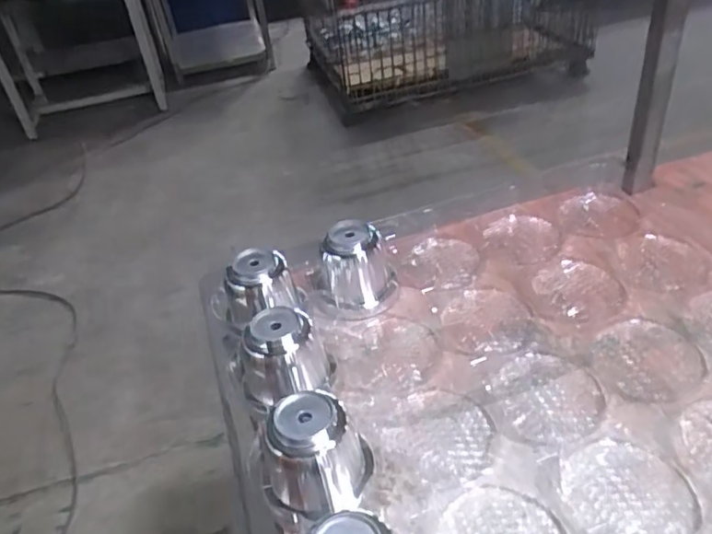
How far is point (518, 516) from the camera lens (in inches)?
17.28

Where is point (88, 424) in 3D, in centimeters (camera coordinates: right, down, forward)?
(-73.6, 43.5, 161.4)

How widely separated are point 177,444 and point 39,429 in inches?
19.14

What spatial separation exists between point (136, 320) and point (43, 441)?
1.354 ft

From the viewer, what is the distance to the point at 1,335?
6.297 ft

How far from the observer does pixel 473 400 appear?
20.85 inches

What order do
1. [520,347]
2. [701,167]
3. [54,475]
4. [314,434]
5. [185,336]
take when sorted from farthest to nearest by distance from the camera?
[185,336] → [54,475] → [701,167] → [520,347] → [314,434]

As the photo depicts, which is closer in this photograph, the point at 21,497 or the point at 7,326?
the point at 21,497

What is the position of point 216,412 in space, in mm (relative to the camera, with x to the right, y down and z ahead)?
(-362, 377, 1524)

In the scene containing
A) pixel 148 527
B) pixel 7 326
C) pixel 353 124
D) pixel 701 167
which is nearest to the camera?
pixel 701 167

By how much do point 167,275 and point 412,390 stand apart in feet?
5.33

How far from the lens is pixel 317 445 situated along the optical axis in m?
0.42

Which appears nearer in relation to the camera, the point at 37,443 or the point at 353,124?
the point at 37,443

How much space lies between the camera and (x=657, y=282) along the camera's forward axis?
630 millimetres

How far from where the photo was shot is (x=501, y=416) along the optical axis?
514 mm

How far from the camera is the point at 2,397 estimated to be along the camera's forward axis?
172.6 cm

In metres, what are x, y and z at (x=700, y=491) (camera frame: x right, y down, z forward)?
(0.259, 0.169, 0.441)

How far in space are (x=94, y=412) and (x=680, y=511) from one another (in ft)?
5.14

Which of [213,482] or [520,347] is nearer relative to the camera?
[520,347]

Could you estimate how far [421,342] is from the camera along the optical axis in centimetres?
59.6

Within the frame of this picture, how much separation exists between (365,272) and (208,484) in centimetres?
88.2

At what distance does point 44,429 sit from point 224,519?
0.68 metres

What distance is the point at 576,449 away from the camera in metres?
0.48
